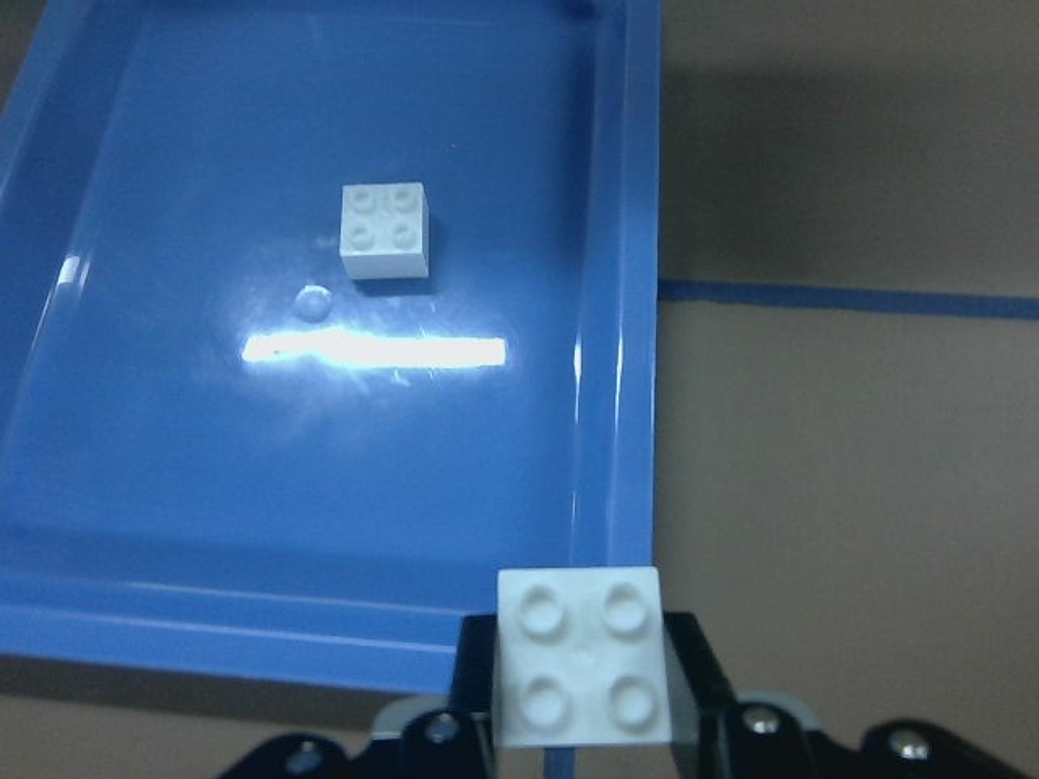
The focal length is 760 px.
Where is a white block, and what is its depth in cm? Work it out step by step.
Pixel: (582, 677)
Edge pixels: (582, 570), (582, 744)
Size in the image = 744 - 570 = 174 px
True size ≈ 3.1 cm
Depth = focal length · true size / size in the image = 760 · 3.1 / 174 = 13.5 cm
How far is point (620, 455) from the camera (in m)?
0.248
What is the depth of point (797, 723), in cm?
11.3
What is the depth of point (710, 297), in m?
0.301
